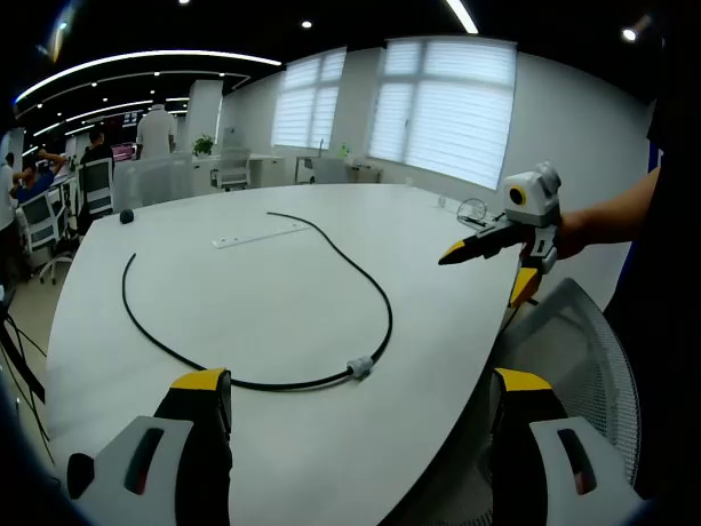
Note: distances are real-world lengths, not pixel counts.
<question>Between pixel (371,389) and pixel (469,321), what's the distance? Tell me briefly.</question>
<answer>Just about 0.25 meters.</answer>
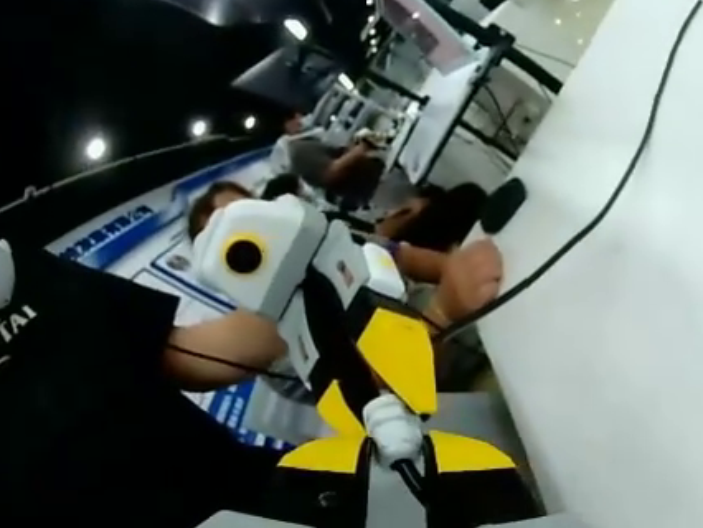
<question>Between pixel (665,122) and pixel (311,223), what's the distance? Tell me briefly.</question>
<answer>Just about 0.36 meters.</answer>
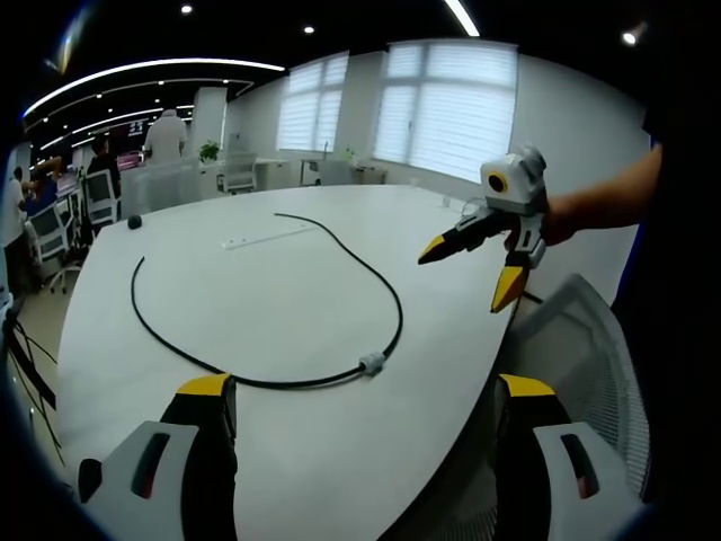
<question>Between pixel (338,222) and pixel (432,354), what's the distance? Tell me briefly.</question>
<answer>Just about 0.58 meters.</answer>
